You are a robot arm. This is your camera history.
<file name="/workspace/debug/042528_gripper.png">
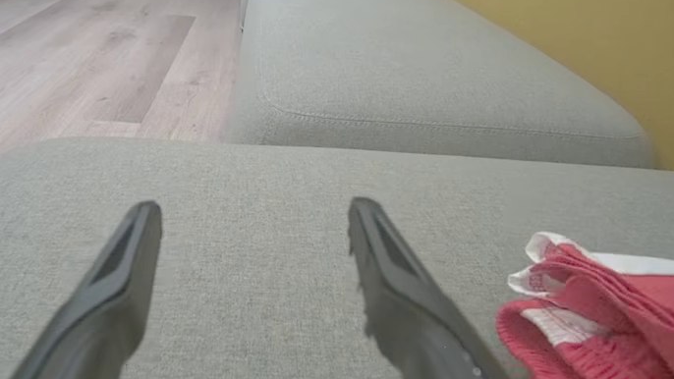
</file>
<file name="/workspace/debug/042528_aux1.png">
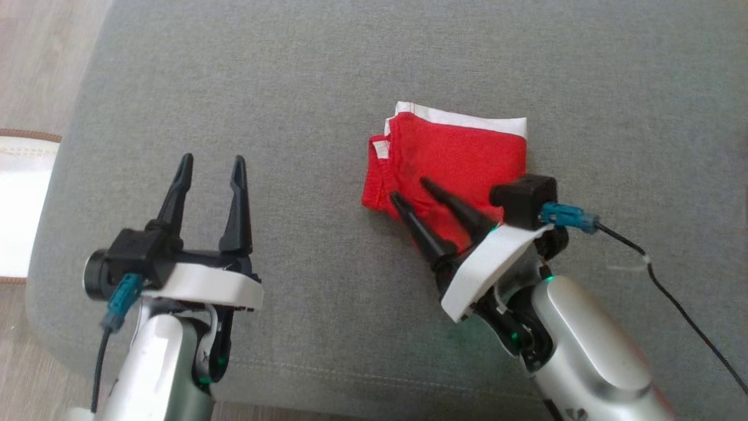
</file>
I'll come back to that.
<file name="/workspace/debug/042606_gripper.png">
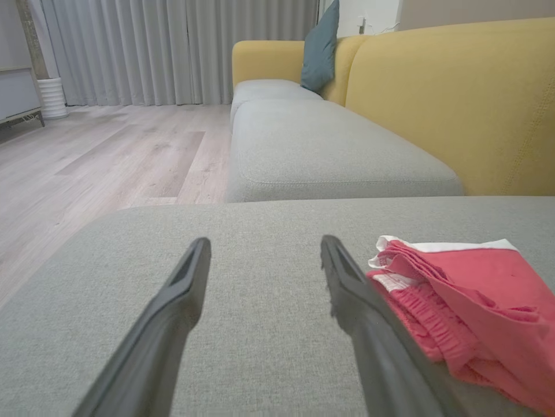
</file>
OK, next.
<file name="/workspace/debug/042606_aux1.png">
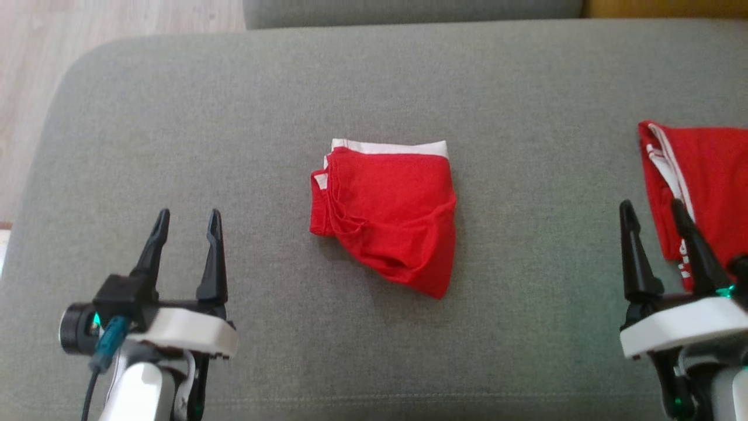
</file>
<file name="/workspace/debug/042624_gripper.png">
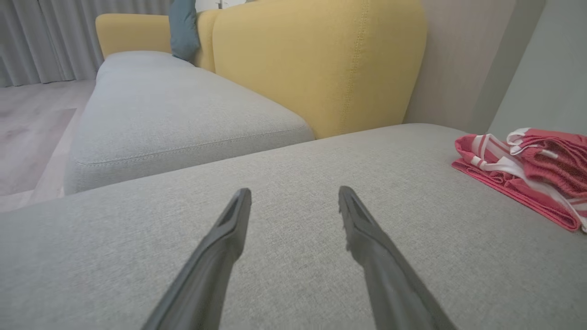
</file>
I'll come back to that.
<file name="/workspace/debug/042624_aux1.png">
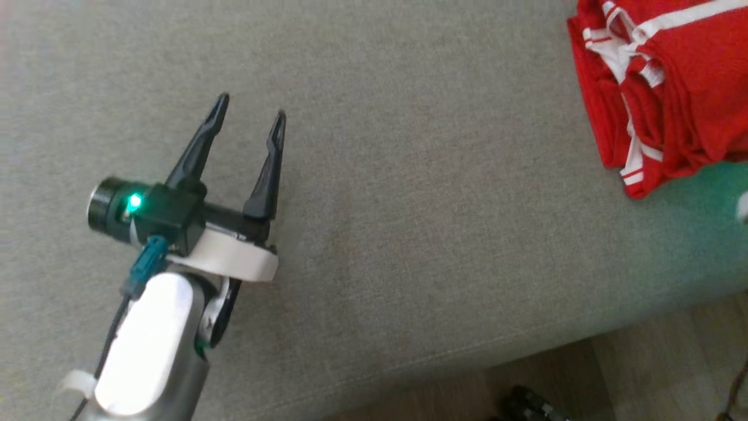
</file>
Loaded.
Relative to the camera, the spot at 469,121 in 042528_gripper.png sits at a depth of 63.9 cm.
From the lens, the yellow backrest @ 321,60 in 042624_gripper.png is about 59.9 cm away.
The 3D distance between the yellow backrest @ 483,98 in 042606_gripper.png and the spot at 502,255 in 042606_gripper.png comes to 60.4 cm.
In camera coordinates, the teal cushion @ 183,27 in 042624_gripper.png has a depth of 142.4 cm.
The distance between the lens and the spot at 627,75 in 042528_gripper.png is 81.2 cm.
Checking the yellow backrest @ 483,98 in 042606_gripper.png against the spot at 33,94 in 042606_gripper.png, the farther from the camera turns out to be the spot at 33,94 in 042606_gripper.png.
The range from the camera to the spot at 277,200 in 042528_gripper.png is 35.0 cm.
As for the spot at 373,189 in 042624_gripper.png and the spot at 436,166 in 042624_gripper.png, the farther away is the spot at 436,166 in 042624_gripper.png.
